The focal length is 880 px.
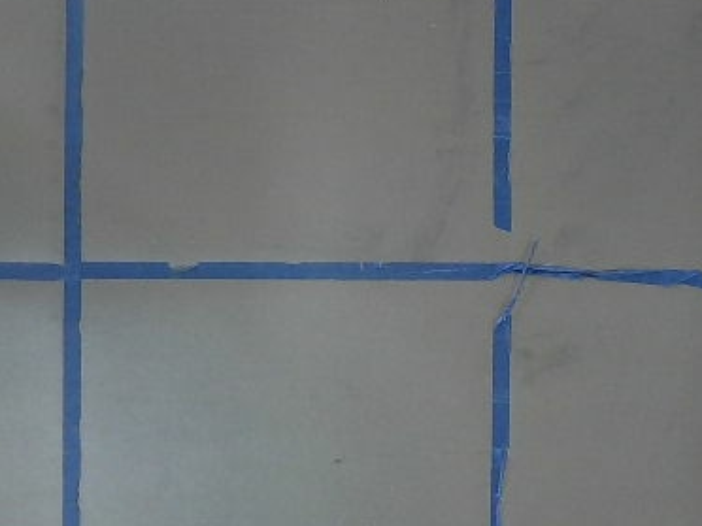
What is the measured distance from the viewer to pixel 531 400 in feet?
1.639

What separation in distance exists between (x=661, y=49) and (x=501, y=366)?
203 mm

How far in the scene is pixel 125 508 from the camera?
1.703ft

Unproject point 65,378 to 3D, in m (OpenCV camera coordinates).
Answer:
(-0.162, 0.065, 0.517)

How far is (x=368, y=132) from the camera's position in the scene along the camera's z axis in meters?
0.497

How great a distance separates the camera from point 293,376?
50.8 cm

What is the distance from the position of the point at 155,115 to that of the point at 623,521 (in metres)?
0.355

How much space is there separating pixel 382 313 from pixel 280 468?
106 millimetres

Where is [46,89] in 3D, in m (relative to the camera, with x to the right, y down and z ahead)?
(-0.172, -0.098, 0.507)

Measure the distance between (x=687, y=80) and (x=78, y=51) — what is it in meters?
0.346

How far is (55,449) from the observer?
519mm

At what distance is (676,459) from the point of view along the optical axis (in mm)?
496

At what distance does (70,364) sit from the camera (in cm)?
51.6

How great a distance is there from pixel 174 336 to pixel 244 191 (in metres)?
0.092

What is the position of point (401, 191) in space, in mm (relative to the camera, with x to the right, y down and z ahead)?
(29, -41, 497)

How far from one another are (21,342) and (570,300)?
314mm

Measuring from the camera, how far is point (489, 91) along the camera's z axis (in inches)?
19.32

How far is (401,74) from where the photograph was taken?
494 mm
